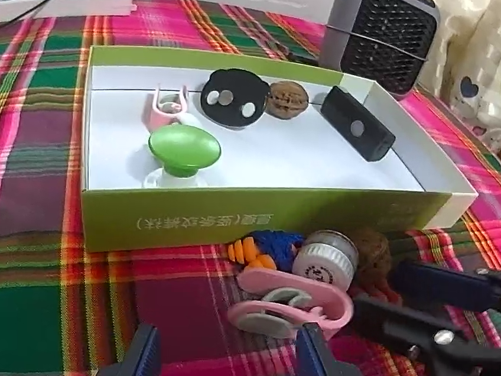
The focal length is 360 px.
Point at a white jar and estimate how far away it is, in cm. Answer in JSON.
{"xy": [325, 255], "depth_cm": 14.8}
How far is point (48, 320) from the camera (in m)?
0.13
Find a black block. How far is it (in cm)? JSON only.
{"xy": [357, 130], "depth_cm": 25.4}
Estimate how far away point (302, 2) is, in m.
0.57
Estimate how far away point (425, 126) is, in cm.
35.4
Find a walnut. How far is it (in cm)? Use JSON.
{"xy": [287, 99], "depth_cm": 24.4}
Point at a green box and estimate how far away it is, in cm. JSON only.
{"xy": [263, 216], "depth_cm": 15.8}
